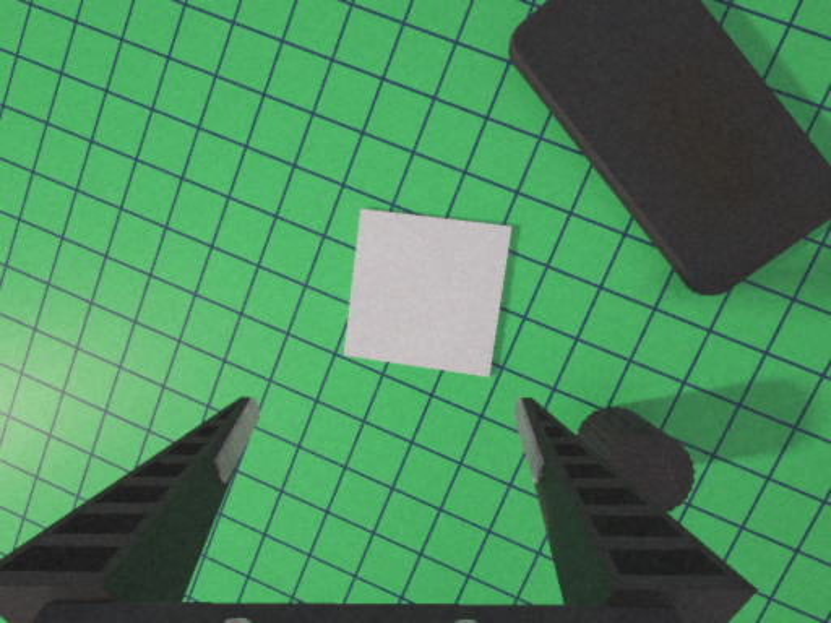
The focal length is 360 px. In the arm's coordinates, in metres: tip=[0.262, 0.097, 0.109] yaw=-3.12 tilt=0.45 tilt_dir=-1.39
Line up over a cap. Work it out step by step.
Cap: pixel (641, 453)
Spot straight below the gripper: (409, 361)
Gap right in the picture ~ 0.095 m
Gap up in the picture ~ -0.029 m
Picture right, in the arm's axes = (cos(yaw), sin(yaw)) = (cos(-3.12), sin(-3.12)) = (-1.000, -0.022)
Picture up, in the arm's axes = (-sin(yaw), cos(yaw)) = (0.022, -1.000)
Move = gap right * picture right + gap up * picture up = 0.095 * (-1.000, -0.022) + (-0.029) * (0.022, -1.000) = (-0.096, 0.027) m
New position = tip + move = (0.262, 0.097) + (-0.096, 0.027) = (0.166, 0.124) m
Distance to move = sqrt((-0.096)**2 + 0.027**2) = 0.100 m
Lined up to begin with (within 0.02 m)? 0.100 >= 0.02, so no
